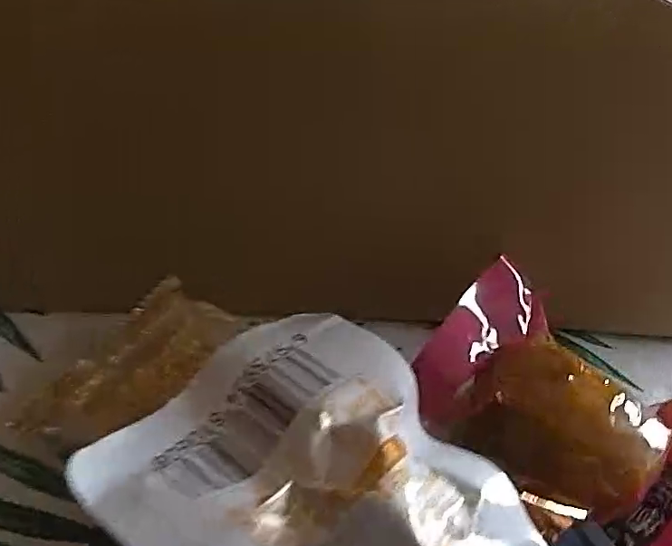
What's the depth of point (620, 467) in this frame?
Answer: 117 mm
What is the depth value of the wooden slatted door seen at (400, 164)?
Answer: not found
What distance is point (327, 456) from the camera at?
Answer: 97 mm
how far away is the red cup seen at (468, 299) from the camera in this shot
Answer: not in the image
